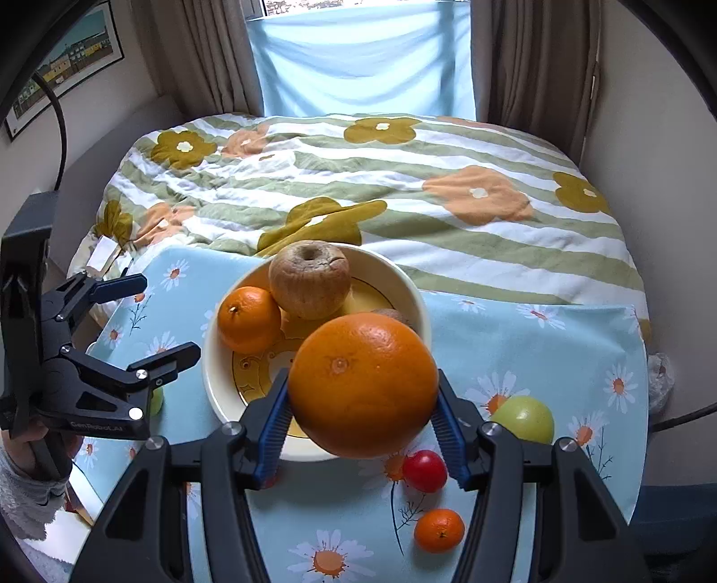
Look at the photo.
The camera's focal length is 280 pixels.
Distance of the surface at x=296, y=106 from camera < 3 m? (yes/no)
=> Yes.
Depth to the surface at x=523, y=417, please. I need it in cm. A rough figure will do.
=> 15 cm.
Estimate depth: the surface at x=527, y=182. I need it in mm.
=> 635 mm.
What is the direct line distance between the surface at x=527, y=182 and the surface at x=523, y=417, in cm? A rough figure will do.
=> 75 cm.
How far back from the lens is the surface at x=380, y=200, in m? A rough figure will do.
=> 0.61 m.
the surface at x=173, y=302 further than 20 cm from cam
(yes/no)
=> Yes.
